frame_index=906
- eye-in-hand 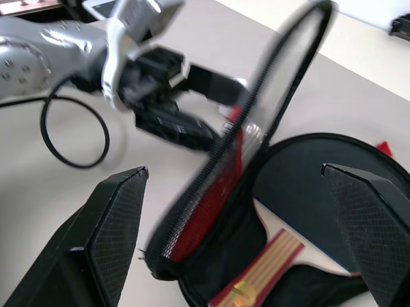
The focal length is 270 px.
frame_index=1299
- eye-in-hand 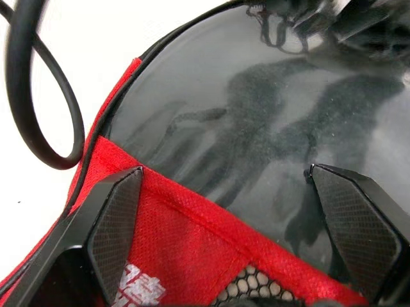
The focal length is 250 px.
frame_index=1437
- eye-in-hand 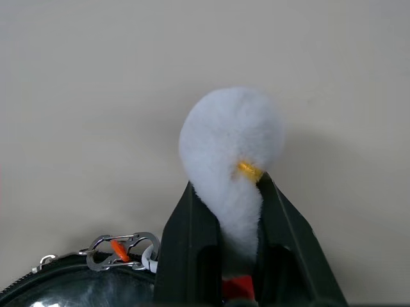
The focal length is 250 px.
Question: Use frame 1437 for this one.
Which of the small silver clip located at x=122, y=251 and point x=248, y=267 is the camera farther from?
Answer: the small silver clip located at x=122, y=251

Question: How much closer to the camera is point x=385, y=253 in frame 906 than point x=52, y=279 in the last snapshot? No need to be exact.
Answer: 0.05 m

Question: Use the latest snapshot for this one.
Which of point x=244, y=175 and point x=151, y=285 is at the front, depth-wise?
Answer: point x=244, y=175

